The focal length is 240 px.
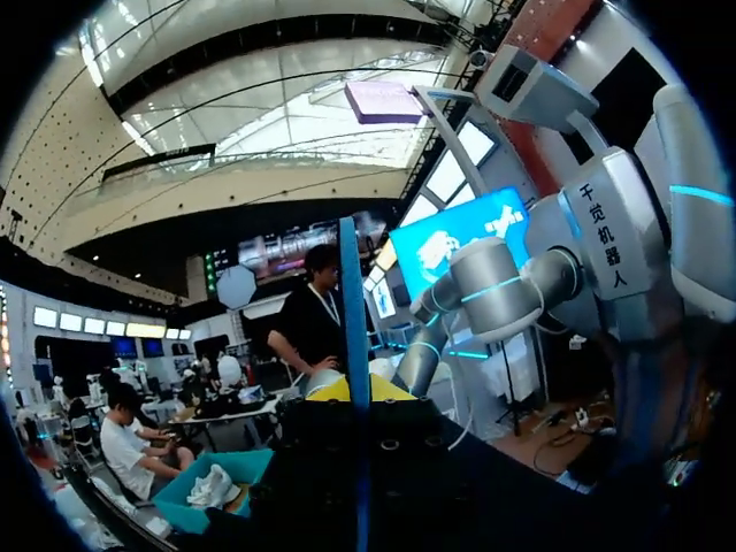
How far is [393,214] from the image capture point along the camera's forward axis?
21.771ft

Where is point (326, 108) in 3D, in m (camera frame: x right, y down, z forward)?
(-0.834, -3.611, 4.102)

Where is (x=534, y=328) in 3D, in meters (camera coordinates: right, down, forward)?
(1.255, 0.349, 1.479)

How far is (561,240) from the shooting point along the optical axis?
41.5cm

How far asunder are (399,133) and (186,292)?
6.733m

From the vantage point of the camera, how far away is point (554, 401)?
4.580 feet

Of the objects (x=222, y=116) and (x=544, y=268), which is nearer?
(x=544, y=268)

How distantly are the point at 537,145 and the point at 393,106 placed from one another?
141.2cm

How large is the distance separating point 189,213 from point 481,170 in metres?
5.886

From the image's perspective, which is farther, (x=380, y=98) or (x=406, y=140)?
(x=406, y=140)

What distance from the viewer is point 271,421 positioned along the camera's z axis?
6.583 feet

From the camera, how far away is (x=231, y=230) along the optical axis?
5.586 metres

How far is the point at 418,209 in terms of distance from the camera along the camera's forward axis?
441.0cm

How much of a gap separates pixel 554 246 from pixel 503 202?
4.132ft

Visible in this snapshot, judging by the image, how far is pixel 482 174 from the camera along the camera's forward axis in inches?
102.77

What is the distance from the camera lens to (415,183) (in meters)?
5.580

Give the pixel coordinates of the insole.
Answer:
[354,334]

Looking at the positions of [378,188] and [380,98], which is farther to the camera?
[378,188]
